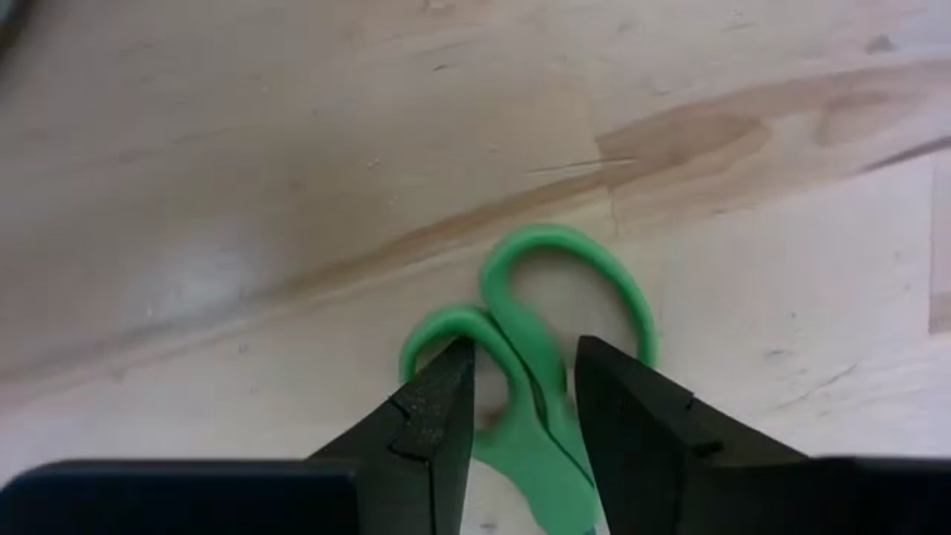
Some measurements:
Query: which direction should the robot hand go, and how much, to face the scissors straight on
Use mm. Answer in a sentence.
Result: Move 2 mm to the right and 24 mm down to align with the scissors.
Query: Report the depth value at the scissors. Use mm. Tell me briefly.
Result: Close to 116 mm.
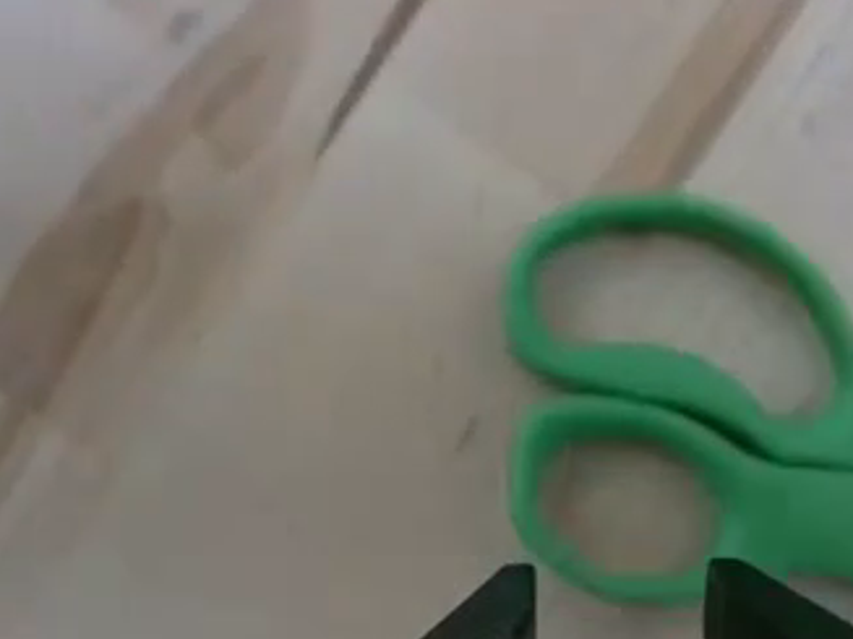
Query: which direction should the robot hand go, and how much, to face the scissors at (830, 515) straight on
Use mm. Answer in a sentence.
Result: Move 32 mm to the right and 4 mm up to align with the scissors at (830, 515).
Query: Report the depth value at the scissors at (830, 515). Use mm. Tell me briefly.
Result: Close to 124 mm.
